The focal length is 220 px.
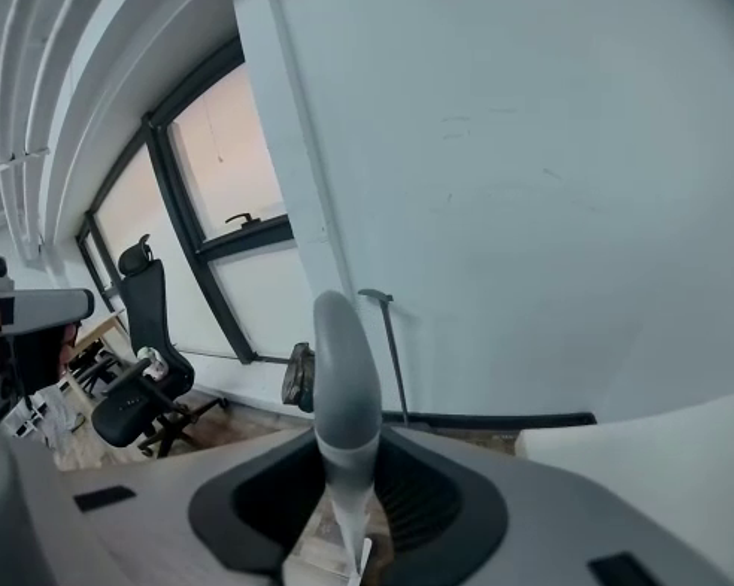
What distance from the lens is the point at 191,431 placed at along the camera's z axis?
39.35 inches

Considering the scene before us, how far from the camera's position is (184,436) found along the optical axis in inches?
33.83

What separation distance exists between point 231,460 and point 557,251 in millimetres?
686

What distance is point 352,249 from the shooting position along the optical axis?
62.7 centimetres

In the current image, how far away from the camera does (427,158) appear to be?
0.48 metres

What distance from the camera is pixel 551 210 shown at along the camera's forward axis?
442 mm

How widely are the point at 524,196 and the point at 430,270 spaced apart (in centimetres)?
29.2

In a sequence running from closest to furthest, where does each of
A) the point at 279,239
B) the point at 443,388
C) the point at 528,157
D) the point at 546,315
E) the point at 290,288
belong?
the point at 528,157, the point at 546,315, the point at 443,388, the point at 279,239, the point at 290,288

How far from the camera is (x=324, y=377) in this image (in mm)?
76

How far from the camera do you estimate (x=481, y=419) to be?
2.544 feet

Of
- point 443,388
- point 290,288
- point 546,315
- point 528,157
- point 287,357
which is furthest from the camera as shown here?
point 287,357

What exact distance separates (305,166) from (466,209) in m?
0.40

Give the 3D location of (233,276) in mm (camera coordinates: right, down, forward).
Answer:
(-774, -108, 1188)

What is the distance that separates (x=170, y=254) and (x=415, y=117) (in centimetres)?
164.8

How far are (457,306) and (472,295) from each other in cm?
5.1

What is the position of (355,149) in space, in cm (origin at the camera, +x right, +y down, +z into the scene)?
(-2.3, -34.9, 50.6)

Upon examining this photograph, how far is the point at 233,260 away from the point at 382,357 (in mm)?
966

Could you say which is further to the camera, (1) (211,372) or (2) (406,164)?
(1) (211,372)

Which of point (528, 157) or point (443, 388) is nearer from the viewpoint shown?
point (528, 157)

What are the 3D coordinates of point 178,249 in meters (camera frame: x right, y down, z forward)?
(-1.219, -0.312, 1.191)

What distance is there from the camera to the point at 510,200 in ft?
1.52

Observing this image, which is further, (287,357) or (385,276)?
(287,357)

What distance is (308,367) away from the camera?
1.03 m
